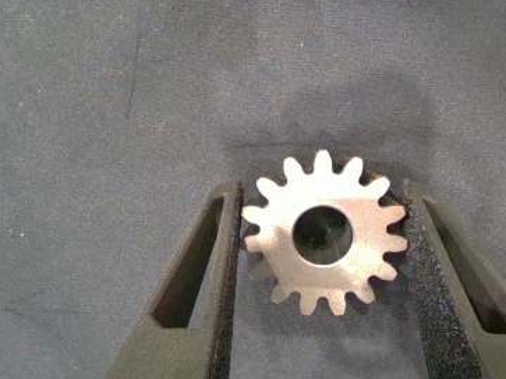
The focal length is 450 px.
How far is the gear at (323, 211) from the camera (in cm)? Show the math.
Real size ~ 4.0 cm
Opposite edges: (321, 151), (328, 302)
Apparent size = sqrt((328 - 321)**2 + (302 - 151)**2) = 151 px
Distance from the camera = focal length * real size / apparent size = 450 * 4.0 / 151 = 11.9 cm
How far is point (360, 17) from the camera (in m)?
0.126
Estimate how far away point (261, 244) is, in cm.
11.9
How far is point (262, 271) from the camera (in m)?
0.120
